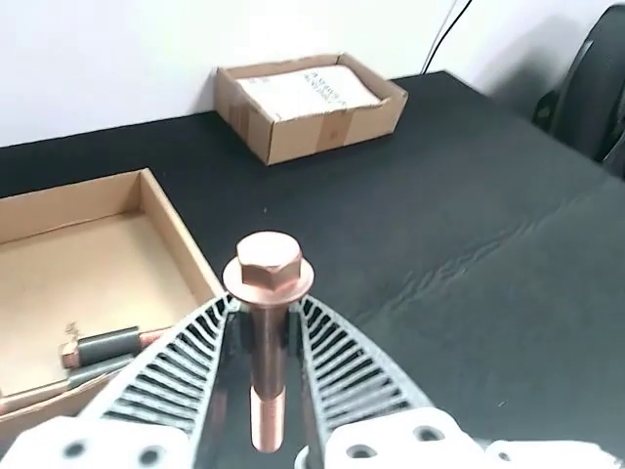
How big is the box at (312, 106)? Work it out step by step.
Real size ≈ 23.9 cm
Edge pixels: (224, 118), (408, 95)
Size in pixels = sqrt((408 - 224)^2 + (118 - 95)^2) = 185 px
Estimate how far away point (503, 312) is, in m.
0.412
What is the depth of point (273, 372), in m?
0.131
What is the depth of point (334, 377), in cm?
9.2
